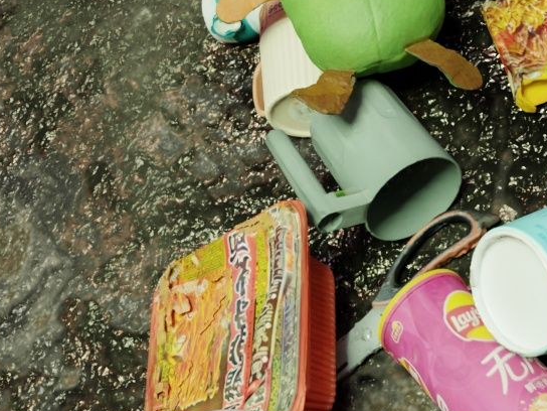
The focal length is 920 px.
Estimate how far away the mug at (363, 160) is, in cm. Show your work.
Edges: (358, 82), (438, 215)
Real size ≈ 11.9 cm
Size in pixels = √((438 − 358)² + (215 − 82)²) = 155 px
Distance = focal length × real size ÷ size in pixels = 920 × 11.9 ÷ 155 = 70.6 cm
